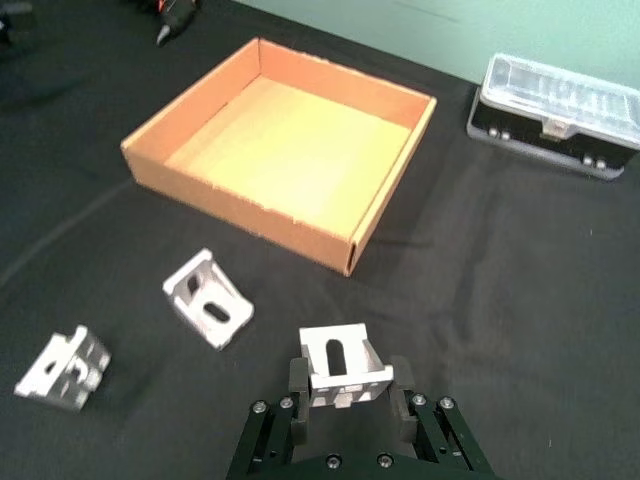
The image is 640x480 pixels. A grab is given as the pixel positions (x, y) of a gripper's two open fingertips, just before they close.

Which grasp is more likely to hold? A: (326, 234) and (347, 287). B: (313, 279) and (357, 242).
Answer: A

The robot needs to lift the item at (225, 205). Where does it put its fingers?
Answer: [[373, 180], [409, 195]]

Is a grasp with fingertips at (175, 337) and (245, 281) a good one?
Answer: Yes

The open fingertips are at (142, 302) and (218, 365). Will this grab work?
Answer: No

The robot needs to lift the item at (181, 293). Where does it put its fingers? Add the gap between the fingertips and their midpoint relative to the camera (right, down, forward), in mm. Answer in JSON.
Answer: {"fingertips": [[168, 340], [236, 265]], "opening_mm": 67, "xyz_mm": [-76, 40, 260]}

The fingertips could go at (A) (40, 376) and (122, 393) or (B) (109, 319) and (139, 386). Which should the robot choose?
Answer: A

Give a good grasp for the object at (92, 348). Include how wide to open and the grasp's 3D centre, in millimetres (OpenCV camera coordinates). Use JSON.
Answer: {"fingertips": [[35, 455], [124, 315]], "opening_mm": 82, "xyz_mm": [-134, 79, 224]}

